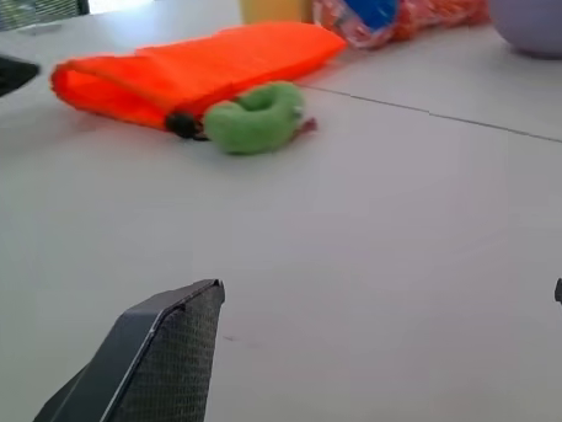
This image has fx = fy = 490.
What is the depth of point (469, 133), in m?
0.290
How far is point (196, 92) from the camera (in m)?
0.321
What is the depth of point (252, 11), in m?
0.491
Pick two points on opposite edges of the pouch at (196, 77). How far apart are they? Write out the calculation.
True span: about 22.6 cm
Opposite edges: (67, 103), (341, 50)
Span in pixels = sqrt((341 - 67)^2 + (103 - 50)^2) = 279 px
